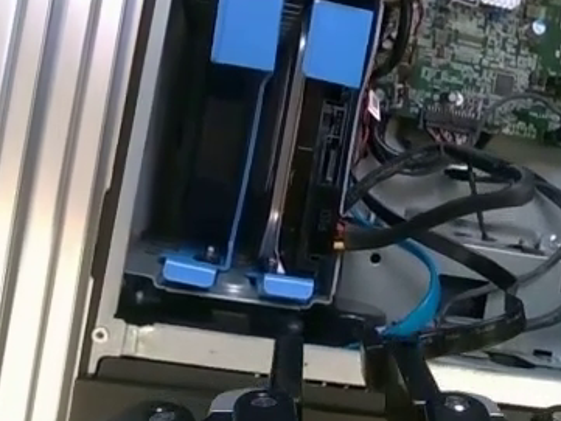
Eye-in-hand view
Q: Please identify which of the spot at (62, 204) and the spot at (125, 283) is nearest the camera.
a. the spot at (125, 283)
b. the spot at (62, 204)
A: a. the spot at (125, 283)
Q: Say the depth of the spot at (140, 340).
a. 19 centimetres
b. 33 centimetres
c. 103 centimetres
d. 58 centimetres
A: a. 19 centimetres
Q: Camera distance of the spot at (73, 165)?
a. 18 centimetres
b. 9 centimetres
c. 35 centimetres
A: c. 35 centimetres
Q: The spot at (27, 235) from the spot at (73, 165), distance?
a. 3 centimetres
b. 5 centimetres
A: b. 5 centimetres
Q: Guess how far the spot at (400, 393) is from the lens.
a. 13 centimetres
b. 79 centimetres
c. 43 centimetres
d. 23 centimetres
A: a. 13 centimetres
